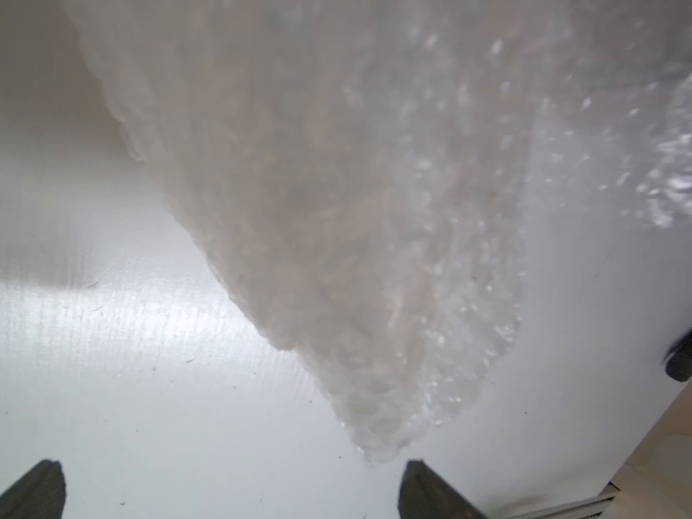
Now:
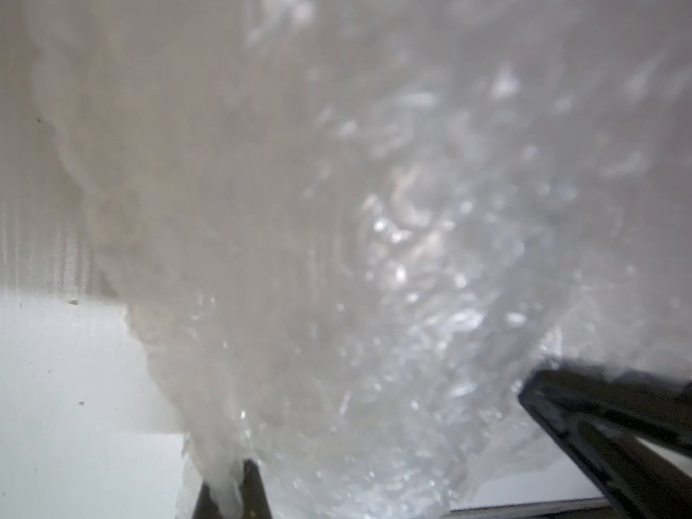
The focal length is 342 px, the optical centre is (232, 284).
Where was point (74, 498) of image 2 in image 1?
out of view
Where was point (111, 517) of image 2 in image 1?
out of view
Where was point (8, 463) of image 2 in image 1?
out of view
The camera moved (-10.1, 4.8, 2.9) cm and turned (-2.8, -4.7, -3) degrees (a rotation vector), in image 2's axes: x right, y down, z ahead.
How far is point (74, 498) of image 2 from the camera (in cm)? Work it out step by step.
Match in image 1: out of view, so can't triangulate
Depth: about 16.3 cm
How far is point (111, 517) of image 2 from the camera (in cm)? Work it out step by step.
Match in image 1: out of view, so can't triangulate
Depth: about 17.5 cm
